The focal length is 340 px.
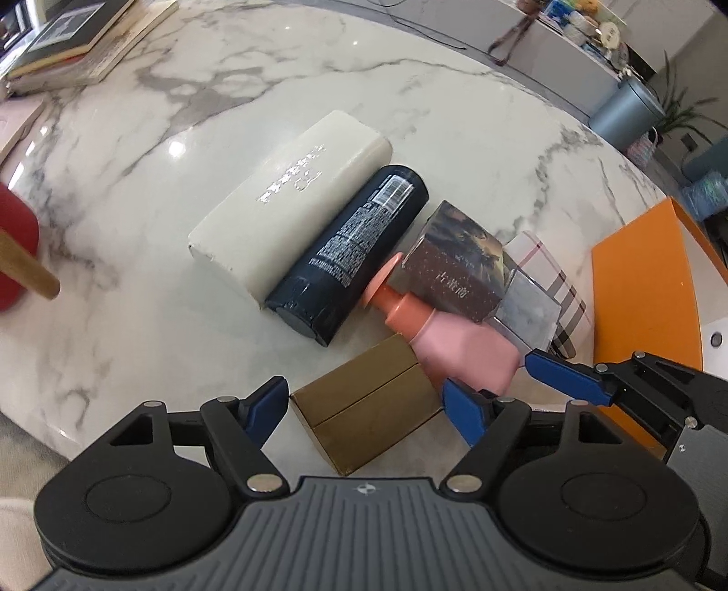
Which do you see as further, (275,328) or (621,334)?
(621,334)

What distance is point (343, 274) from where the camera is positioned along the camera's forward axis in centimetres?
18.9

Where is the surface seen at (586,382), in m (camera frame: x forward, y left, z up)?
(0.148, -0.116, -0.041)

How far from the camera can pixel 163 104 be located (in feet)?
0.761

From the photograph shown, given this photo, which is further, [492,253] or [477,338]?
[492,253]

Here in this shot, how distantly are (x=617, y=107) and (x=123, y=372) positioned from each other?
1.902 m

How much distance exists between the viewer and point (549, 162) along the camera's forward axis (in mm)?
337

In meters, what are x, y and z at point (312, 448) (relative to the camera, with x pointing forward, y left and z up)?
(0.184, 0.031, -0.084)

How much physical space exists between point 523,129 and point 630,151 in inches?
63.97

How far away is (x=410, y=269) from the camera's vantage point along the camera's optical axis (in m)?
0.175

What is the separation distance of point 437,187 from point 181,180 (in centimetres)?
20.6

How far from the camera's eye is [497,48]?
116.6cm

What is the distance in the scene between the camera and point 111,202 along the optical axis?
0.194 meters

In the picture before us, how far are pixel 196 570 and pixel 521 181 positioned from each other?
0.368 metres

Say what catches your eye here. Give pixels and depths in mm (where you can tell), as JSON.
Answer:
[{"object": "printed box", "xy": [460, 268], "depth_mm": 176}, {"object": "clear box", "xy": [528, 309]}, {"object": "brown cardboard box", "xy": [369, 404], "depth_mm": 129}, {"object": "cream case", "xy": [291, 200], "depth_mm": 197}, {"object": "pink pump bottle", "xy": [460, 345], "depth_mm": 179}, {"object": "dark bottle", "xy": [351, 250], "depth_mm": 194}]

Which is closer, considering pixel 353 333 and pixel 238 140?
pixel 353 333

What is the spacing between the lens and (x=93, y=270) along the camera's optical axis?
0.177 m

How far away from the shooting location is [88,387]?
0.156 metres
